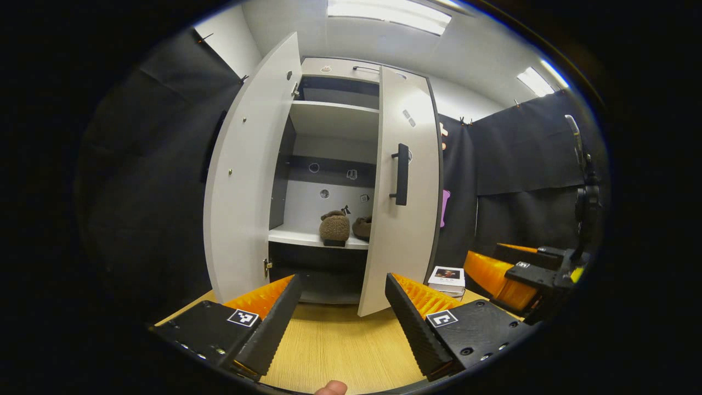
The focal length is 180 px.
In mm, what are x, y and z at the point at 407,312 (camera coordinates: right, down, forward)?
(38, 84, 88)

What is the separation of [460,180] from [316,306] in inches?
48.88

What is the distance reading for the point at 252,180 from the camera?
0.303 metres

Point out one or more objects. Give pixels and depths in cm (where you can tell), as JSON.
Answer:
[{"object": "white shoe cabinet", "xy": [329, 118], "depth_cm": 56.6}, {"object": "black handle", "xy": [401, 174]}, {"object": "small white box", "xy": [447, 278]}]

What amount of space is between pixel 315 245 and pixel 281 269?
33.1cm

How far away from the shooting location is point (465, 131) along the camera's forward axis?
1.067 metres

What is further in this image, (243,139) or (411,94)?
(411,94)

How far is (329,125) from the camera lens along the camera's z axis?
626mm

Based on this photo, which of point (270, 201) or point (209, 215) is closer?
point (209, 215)

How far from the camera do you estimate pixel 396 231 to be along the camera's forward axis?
0.346 meters

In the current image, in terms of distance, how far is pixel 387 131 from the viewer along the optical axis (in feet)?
1.124

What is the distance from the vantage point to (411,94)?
1.347 feet

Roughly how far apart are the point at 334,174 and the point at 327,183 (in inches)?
2.20

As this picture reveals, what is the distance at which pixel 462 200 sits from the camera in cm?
107.5

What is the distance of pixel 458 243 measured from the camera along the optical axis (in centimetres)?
108.7

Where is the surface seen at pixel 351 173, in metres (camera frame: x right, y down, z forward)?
(0.006, -0.133, 0.766)

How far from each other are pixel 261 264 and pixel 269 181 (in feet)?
0.791
